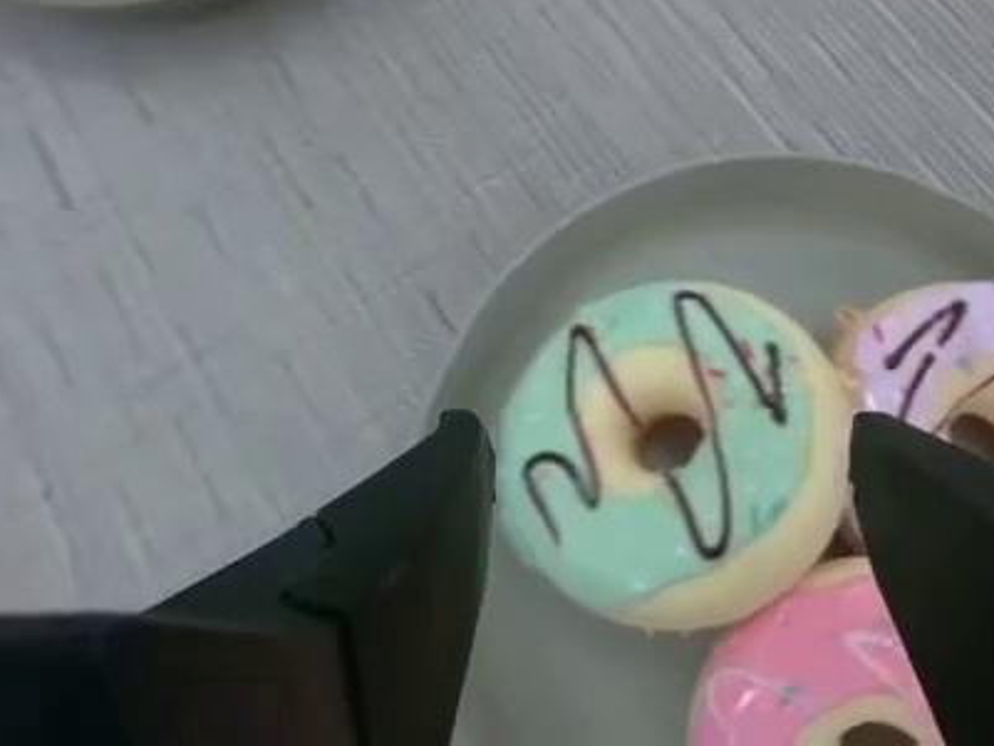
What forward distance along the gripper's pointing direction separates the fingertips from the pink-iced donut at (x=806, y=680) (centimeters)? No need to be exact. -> Around 3 centimeters.
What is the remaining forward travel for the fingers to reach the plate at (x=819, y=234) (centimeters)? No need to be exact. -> Around 13 centimeters.
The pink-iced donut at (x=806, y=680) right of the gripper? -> Yes.
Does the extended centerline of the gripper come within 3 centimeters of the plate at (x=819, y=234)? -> No.
